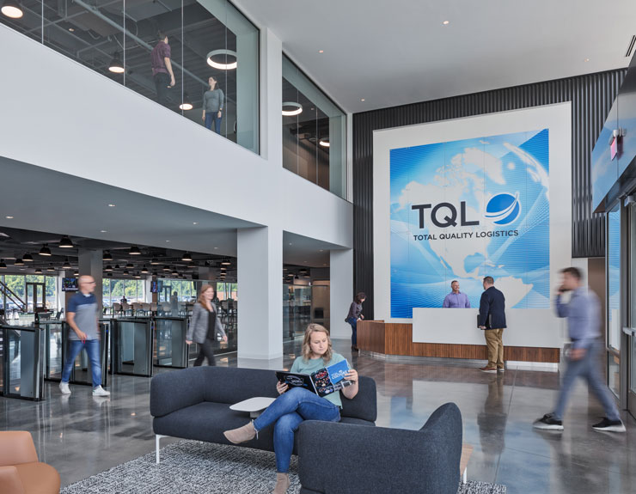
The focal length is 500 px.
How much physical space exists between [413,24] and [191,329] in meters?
7.83

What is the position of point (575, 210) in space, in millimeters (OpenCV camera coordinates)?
(6304, -905, 12289)

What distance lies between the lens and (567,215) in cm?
1141

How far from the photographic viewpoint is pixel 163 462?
406 cm

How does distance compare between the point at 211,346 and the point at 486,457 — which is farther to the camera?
the point at 211,346

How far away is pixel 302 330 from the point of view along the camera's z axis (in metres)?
14.8

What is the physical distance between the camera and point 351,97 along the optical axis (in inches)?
568

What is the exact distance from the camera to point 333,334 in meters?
15.1

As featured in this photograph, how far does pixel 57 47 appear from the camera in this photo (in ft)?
19.8

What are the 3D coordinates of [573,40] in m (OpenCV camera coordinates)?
(5.67, -4.57, 11.12)

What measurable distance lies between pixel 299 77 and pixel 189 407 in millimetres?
10305

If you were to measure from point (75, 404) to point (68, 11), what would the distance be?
5028 mm

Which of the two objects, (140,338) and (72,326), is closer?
(72,326)

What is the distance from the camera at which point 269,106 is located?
35.4 feet

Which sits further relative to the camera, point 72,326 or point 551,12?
point 551,12

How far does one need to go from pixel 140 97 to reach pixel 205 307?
10.4 feet

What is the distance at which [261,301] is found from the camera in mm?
10422

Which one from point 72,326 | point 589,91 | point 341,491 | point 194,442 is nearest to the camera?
point 341,491

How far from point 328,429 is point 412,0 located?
934 centimetres

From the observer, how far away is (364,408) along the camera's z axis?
3.83 metres

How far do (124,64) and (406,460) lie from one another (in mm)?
6795

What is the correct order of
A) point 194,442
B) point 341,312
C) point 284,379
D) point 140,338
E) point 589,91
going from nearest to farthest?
point 284,379 → point 194,442 → point 140,338 → point 589,91 → point 341,312

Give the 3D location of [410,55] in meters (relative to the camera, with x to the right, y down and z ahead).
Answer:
(2.20, -4.57, 11.96)
